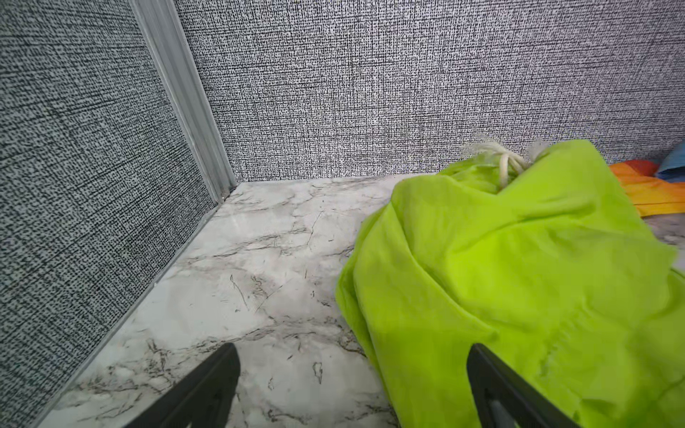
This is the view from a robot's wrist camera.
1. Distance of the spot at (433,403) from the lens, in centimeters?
12.3 centimeters
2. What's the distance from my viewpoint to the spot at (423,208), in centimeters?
14.7 centimeters
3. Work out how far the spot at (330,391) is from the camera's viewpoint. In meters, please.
0.179 meters
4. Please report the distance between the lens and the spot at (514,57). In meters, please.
0.401 meters
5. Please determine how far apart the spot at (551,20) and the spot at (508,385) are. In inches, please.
20.8 inches
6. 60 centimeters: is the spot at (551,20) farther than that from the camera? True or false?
false
